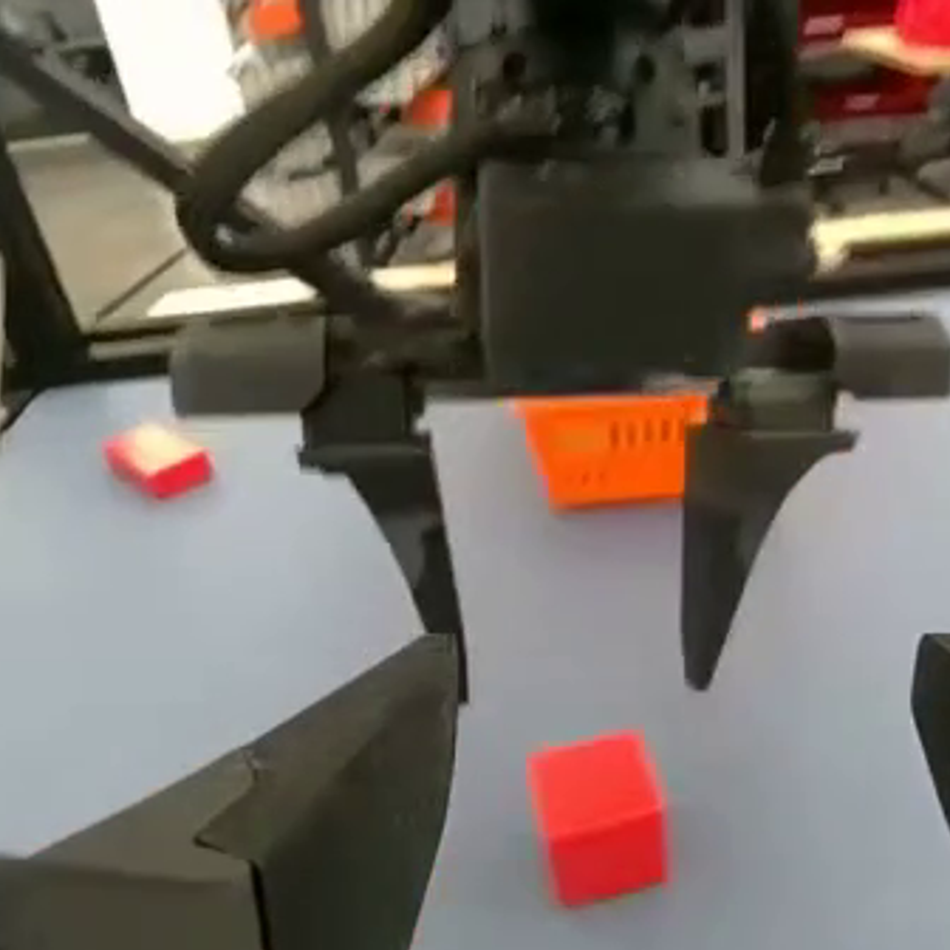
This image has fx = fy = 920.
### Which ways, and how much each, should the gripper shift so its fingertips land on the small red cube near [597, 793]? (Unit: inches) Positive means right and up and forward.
(-0.4, -3.8, +3.9)

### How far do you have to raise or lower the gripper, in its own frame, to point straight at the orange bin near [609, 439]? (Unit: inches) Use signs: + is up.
-2.0

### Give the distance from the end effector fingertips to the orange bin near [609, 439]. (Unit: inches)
10.9

